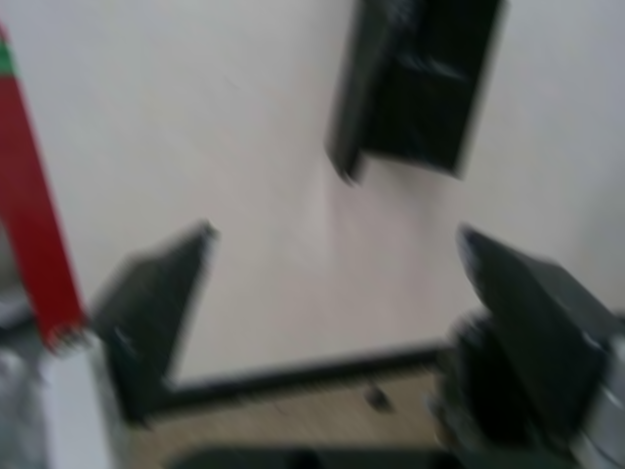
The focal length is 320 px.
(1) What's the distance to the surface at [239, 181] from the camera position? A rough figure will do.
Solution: 21 inches.
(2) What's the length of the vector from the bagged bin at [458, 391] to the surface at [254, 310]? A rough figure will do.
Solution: 15 inches.
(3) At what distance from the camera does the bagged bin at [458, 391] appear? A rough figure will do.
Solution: 14 inches.
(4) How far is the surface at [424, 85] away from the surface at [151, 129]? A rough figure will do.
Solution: 16 inches.
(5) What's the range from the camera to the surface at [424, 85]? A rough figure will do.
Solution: 18 inches.
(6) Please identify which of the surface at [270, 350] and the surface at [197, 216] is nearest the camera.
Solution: The surface at [197, 216].
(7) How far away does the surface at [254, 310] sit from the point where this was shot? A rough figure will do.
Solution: 24 inches.
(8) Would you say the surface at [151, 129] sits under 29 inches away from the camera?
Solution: Yes.
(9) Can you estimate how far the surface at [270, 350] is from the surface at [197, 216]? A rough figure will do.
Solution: 10 inches.
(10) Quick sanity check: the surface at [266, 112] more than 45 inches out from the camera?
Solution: No.
